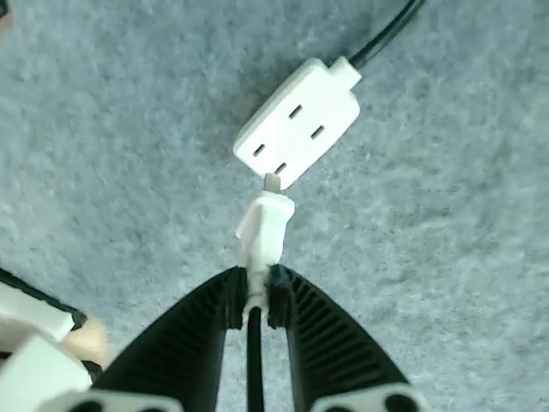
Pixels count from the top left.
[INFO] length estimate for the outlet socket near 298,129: 2.2 inches
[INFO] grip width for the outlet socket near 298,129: 1.2 inches
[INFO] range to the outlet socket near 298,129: 6.0 inches
